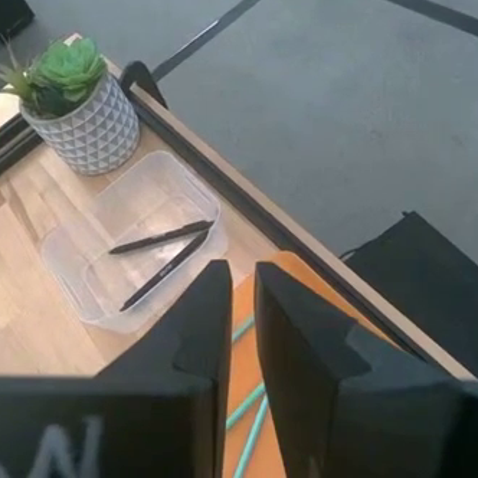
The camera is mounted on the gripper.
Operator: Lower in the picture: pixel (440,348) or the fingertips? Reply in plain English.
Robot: Pixel (440,348) is lower in the picture.
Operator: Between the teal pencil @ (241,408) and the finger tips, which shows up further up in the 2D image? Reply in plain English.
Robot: In the 2D image, the finger tips appear further up.
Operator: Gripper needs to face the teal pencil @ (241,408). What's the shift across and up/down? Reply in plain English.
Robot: 1.4 inches right and 11.5 inches down in the end effector's frame.
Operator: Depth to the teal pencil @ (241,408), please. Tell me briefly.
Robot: Depth: 18.6 inches.
